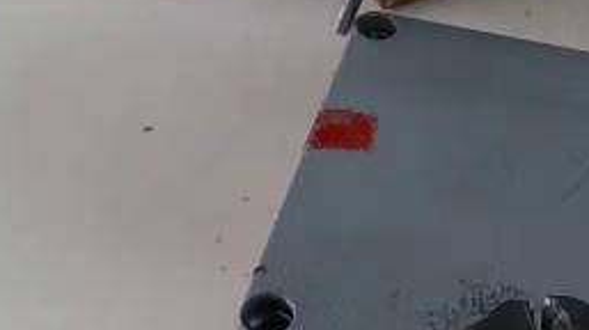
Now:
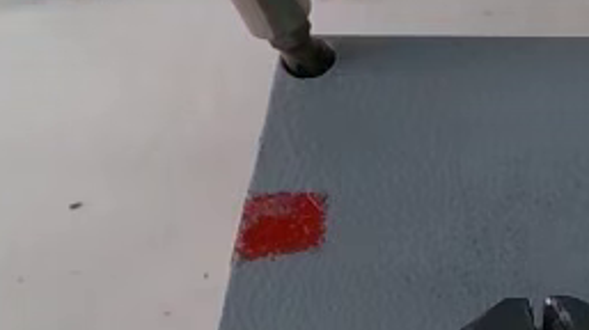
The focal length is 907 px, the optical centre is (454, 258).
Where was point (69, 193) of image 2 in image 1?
[146, 118]
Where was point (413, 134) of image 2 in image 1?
[445, 85]
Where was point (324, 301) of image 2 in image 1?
[366, 179]
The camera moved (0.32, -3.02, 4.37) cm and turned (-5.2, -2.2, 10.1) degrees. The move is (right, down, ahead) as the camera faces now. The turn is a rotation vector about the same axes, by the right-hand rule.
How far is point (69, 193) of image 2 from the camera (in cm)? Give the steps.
Same point in image 1: (146, 118)
Lens distortion: small
Without the rotation = (146, 118) rotated by (5.2, 2.2, -10.1) degrees = (153, 89)
Parallax in y = 89 - 193 = -104 px
Pixels from centre = 89 - 258 = -169 px
Depth = (focal length · move down - pixels from centre · move ahead) / parallax = (907 · (-3.02) - (-169) · 4.37) / (-104) = (-2739.14 - (-738.53)) / (-104) = -2000.61 / (-104) = 19.2 cm
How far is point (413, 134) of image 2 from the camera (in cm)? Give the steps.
Same point in image 1: (445, 85)
Lens distortion: small
Without the rotation = (445, 85) rotated by (5.2, 2.2, -10.1) degrees = (442, 0)
Parallax in y = 0 - 134 = -134 px
Pixels from centre = 0 - 258 = -258 px
Depth = (focal length · move down - pixels from centre · move ahead) / parallax = (907 · (-3.02) - (-258) · 4.37) / (-134) = (-2739.14 - (-1127.46)) / (-134) = -1611.68 / (-134) = 12.0 cm
